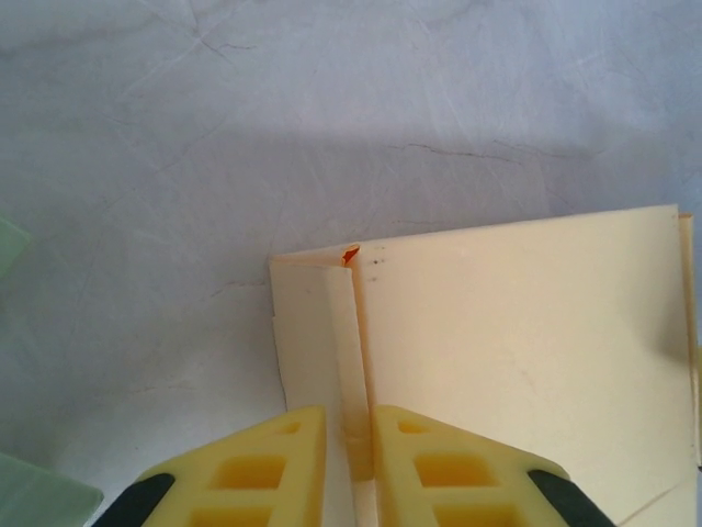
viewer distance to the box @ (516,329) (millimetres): 117
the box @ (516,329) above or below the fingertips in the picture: above
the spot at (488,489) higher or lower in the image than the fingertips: lower
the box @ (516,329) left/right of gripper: right
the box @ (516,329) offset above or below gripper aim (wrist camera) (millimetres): 5 up
